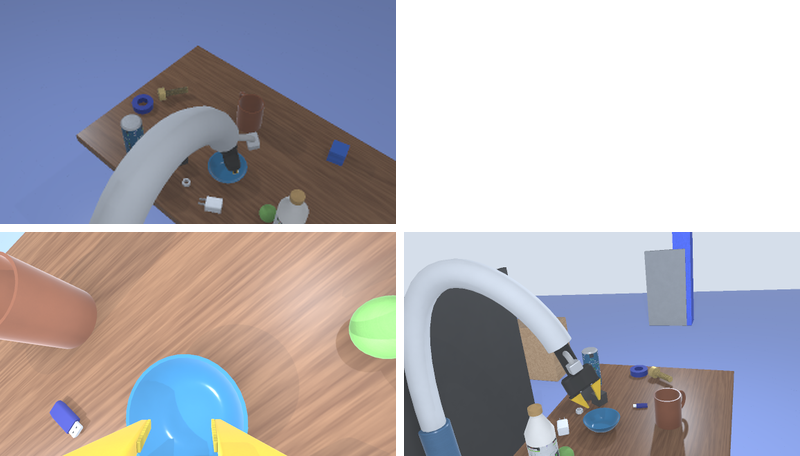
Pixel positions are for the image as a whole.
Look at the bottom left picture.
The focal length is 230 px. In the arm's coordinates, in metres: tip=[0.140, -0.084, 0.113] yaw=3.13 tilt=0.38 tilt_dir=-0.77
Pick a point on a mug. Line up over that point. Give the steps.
Mug: at (42, 307)
Spot straight below the gripper: (214, 405)
Error right in the picture ≈ -0.135 m
Error up in the picture ≈ 0.083 m
Picture right, in the arm's axes = (cos(yaw), sin(yaw)) = (cos(3.13), sin(3.13)) = (-1.000, 0.012)
Picture up, in the arm's axes = (-sin(yaw), cos(yaw)) = (-0.012, -1.000)
Move = error right · picture right + error up · picture up = -0.135 · (-1.000, 0.012) + 0.083 · (-0.012, -1.000) = (0.134, -0.085) m
New position = tip + move = (0.140, -0.084) + (0.134, -0.085) = (0.274, -0.169) m
Length of the move = √(0.134² + (-0.085)²) = 0.159 m
Lined up before moving (within 0.02 m)? 0.159 ≥ 0.02, so no
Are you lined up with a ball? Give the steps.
Ball: at (375, 327)
Spot straight below the gripper: (214, 405)
Error right in the picture ≈ 0.111 m
Error up in the picture ≈ 0.054 m
Picture right, in the arm's axes = (cos(yaw), sin(yaw)) = (cos(3.13), sin(3.13)) = (-1.000, 0.012)
Picture up, in the arm's axes = (-sin(yaw), cos(yaw)) = (-0.012, -1.000)
Move = error right · picture right + error up · picture up = 0.111 · (-1.000, 0.012) + 0.054 · (-0.012, -1.000) = (-0.112, -0.053) m
New position = tip + move = (0.140, -0.084) + (-0.112, -0.053) = (0.028, -0.137) m
Length of the move = √((-0.112)² + (-0.053)²) = 0.124 m
Lined up (within 0.02 m)? 0.124 ≥ 0.02, so no
